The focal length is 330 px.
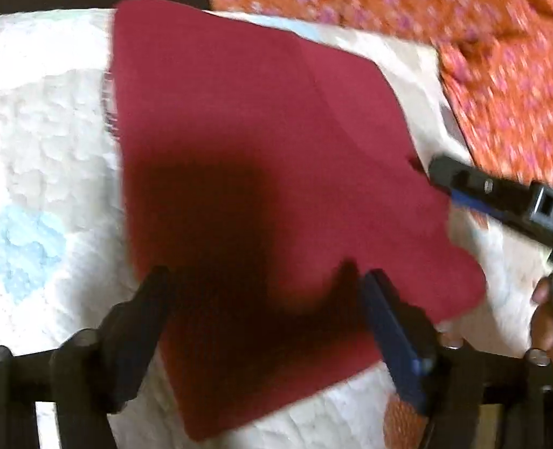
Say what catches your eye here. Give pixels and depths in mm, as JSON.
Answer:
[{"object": "white quilt", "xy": [45, 143], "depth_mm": 169}, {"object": "pale blue heart", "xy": [26, 246], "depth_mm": 145}]

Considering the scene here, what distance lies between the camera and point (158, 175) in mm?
152

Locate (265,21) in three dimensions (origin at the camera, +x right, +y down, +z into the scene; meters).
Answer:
(-0.011, -0.233, 0.332)

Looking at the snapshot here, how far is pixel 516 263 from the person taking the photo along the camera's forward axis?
33.5cm

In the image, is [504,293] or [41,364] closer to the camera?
[41,364]

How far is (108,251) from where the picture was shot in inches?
6.43

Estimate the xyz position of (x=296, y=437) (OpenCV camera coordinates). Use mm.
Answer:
(12, 118, 156)

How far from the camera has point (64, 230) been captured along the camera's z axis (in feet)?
0.52

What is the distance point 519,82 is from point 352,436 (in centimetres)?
56.5

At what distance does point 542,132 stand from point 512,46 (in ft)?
0.54

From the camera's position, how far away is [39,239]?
0.15 metres

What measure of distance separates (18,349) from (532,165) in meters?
0.62

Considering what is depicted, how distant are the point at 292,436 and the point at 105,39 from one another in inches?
12.53

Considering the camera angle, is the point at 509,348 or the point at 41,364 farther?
the point at 509,348

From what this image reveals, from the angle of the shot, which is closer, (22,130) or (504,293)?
(22,130)

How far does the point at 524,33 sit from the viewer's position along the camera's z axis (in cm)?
39.9

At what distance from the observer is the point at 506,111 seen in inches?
16.42

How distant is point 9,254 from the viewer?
0.14 meters
